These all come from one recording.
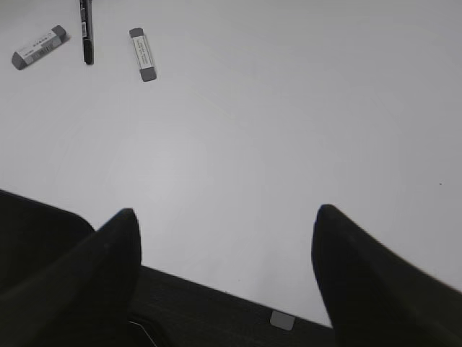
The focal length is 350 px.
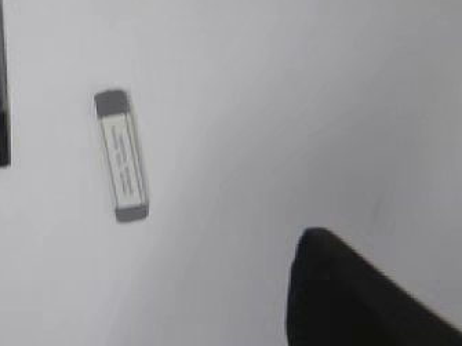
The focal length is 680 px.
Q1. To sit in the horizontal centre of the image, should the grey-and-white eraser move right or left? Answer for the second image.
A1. right

